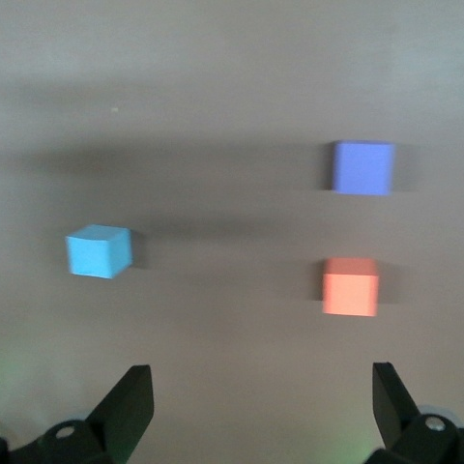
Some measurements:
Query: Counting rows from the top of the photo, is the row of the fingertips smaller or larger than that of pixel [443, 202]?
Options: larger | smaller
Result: larger
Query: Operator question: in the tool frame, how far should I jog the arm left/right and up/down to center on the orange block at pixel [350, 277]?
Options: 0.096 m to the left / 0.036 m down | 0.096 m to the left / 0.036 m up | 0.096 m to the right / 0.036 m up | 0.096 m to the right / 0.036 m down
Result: 0.096 m to the right / 0.036 m down
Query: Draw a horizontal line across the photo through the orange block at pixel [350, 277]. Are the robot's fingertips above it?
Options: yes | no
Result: no
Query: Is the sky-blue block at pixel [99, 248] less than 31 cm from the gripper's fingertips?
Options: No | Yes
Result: No
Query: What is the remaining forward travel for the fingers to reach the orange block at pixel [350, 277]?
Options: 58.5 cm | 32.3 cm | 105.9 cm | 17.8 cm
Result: 32.3 cm
